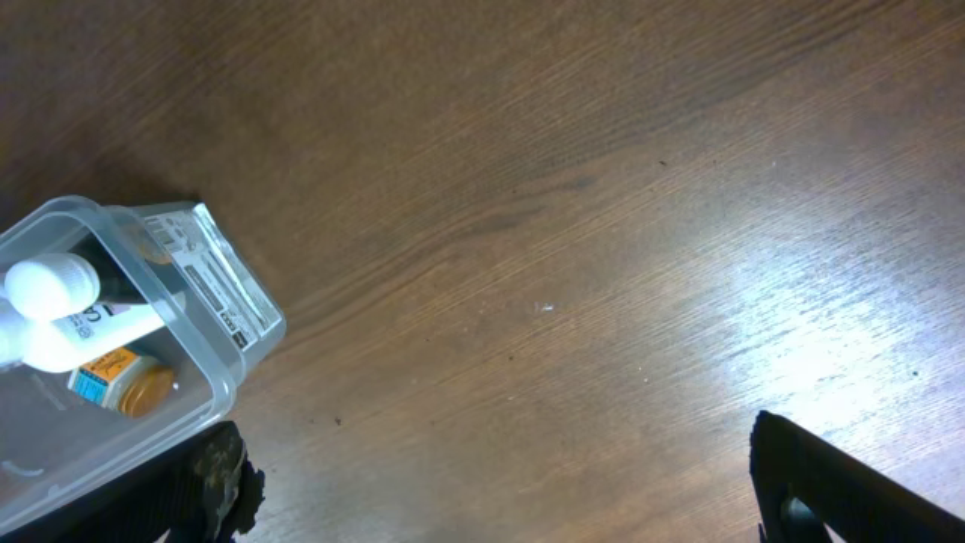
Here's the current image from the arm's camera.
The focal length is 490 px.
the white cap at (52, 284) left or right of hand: left
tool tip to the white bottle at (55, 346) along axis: 5.4 inches
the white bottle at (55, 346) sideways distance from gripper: left by 8.6 inches
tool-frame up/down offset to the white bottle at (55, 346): down by 2.7 inches
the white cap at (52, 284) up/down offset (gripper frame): down by 1.1 inches
